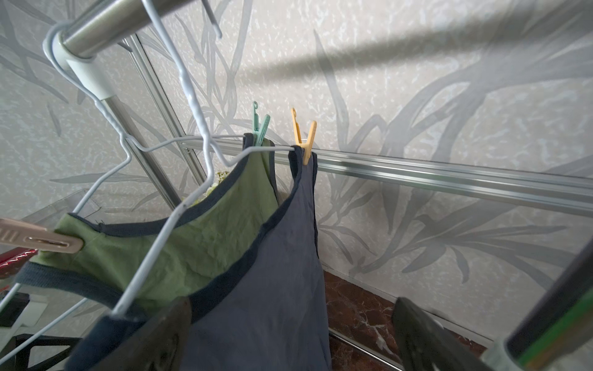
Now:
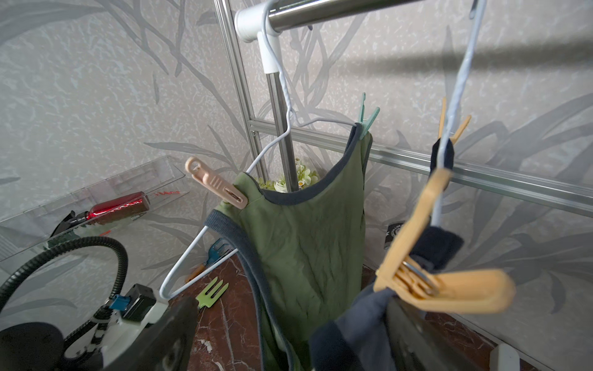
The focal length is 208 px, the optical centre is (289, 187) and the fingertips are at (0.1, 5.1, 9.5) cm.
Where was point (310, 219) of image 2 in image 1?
[201, 240]
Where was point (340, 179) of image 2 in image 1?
[234, 192]
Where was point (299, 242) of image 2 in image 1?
[189, 267]
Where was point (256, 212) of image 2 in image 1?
[101, 252]
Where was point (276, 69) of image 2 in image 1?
[108, 94]
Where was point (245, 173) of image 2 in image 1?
[69, 215]
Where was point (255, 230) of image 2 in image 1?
[109, 270]
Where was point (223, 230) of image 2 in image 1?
[40, 282]
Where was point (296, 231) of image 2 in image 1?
[178, 257]
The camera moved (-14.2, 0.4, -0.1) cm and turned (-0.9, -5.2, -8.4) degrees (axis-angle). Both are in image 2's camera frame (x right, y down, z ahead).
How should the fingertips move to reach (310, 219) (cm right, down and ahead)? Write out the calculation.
In image 1: (201, 240)
Lens distortion: small
Corrected for the turn = (201, 240) rotated by (0.9, 5.2, 8.4) degrees = (216, 223)
Shift in x = 216 - 310 = -94 px
Pixels from centre = 216 - 289 = -73 px
Depth = (focal length * move right - pixels from centre * move ahead) / shift = (208 * (-14.2) - (-73) * (-0.1)) / (-94) = (-2953.6 - 7.3) / (-94) = -2960.9 / (-94) = 31.5 cm
Right of the camera ~ 3.1 cm
Down from the camera ~ 4.5 cm
From the fingertips = (right, down, depth) - fingertips = (3.1, 4.5, 31.5) - (0.1, 5.1, 9.5) = (3.0, -0.6, 22.0) cm
Would the fingertips close on that exact spot? no
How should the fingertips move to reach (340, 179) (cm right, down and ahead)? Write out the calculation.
In image 1: (234, 192)
Lens distortion: small
Corrected for the turn = (234, 192) rotated by (0.9, 5.2, 8.4) degrees = (254, 182)
Shift in x = 254 - 340 = -86 px
Pixels from centre = 254 - 289 = -35 px
Depth = (focal length * move right - pixels from centre * move ahead) / shift = (208 * (-14.2) - (-35) * (-0.1)) / (-86) = (-2953.6 - 3.5) / (-86) = -2957.1 / (-86) = 34.4 cm
Right of the camera = (x - centre x) * depth / focal length = (340 - 289) * 34.4 / 208 = 8.4 cm
Down from the camera = (y - centre y) * depth / focal length = (179 - 187) * 34.4 / 208 = -1.3 cm
From the fingertips = (right, down, depth) - fingertips = (8.4, -1.3, 34.4) - (0.1, 5.1, 9.5) = (8.3, -6.4, 24.9) cm
Would the fingertips close on that exact spot? no
